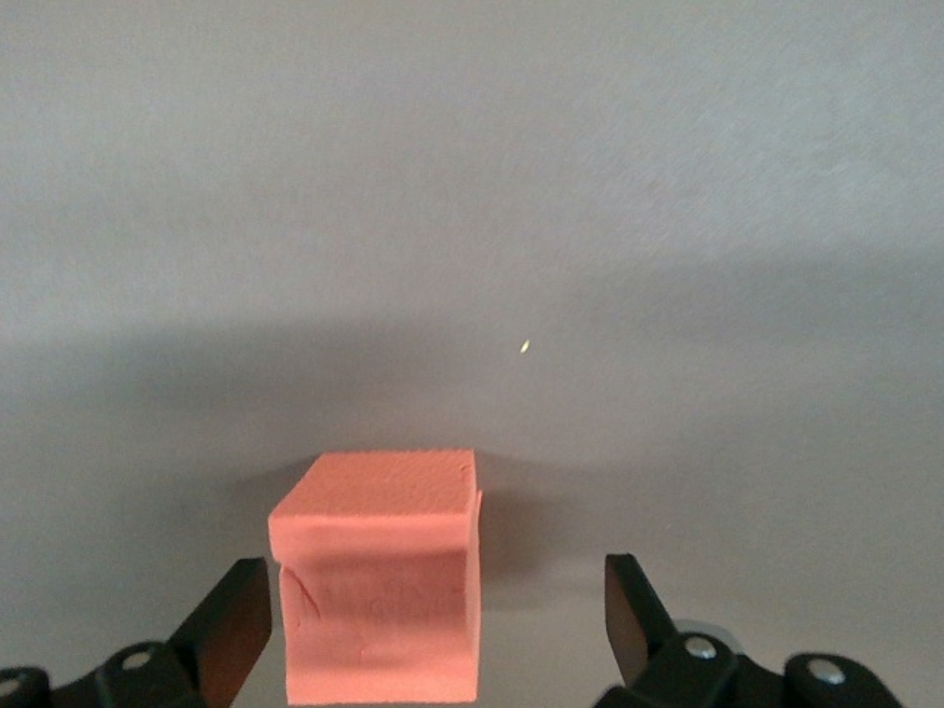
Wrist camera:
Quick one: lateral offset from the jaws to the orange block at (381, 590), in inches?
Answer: left by 0.6 in
